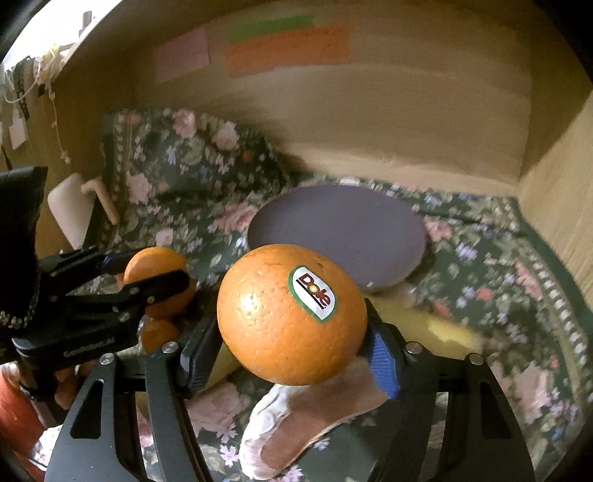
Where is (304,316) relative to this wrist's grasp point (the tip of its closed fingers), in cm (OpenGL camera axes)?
(0.4, 1.2, 5.4)

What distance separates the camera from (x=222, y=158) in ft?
1.031

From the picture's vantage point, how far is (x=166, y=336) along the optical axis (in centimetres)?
14.8

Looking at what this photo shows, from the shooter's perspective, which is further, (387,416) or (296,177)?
(296,177)

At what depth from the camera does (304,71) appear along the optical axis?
10.72 inches

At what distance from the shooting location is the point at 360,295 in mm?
93

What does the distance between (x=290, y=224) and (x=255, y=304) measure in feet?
0.651

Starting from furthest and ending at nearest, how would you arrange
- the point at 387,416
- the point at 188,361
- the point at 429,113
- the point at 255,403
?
the point at 429,113 > the point at 255,403 > the point at 387,416 > the point at 188,361

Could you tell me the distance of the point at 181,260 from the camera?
16.9cm

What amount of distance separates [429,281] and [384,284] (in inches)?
2.31

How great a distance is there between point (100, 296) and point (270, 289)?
0.108 meters

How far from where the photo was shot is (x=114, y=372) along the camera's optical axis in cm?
5.4

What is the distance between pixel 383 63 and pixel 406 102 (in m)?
0.066

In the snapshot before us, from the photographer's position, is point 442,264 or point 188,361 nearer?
point 188,361

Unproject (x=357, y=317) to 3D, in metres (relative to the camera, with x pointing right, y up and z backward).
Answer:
(0.026, -0.028, -0.084)

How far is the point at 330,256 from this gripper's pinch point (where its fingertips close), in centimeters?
10.8

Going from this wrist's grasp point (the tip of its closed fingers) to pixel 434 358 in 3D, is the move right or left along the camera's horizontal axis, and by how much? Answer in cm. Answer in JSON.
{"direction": "right", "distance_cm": 5.1}

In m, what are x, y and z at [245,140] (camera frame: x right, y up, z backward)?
(-0.070, 0.163, -0.326)

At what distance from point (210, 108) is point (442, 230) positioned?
1.418ft

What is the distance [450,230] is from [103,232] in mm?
527

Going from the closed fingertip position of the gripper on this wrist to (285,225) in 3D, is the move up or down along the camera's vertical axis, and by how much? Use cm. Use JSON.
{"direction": "up", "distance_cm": 6.0}

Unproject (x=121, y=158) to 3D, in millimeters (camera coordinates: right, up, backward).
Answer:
(-284, 148, -287)

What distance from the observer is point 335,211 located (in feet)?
0.919

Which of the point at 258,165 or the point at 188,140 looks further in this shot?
the point at 258,165

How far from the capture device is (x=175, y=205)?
0.338 metres

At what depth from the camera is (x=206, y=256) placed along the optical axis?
0.255 metres

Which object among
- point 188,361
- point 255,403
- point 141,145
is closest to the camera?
point 188,361
